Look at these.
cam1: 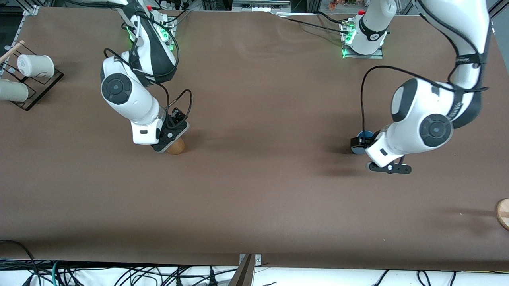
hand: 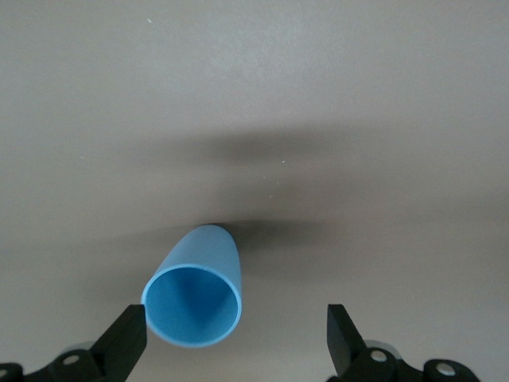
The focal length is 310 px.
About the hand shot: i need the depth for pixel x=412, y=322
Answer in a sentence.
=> Seen from the camera, pixel x=412, y=322 lies at a depth of 359 mm.
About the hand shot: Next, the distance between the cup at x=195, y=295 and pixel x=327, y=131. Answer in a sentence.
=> The estimated distance from pixel x=327, y=131 to the cup at x=195, y=295 is 205 mm.
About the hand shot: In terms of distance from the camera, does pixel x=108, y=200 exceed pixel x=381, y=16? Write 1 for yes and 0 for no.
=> 1
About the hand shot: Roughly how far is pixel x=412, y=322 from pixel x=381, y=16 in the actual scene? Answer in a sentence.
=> The real-world distance between pixel x=412, y=322 and pixel x=381, y=16 is approximately 327 mm.
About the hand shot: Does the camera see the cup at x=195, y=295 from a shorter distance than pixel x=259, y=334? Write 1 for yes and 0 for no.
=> 1
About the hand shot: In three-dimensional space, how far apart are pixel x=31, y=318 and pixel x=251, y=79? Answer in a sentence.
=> A straight line from pixel x=31, y=318 to pixel x=251, y=79 would be 358 mm long.
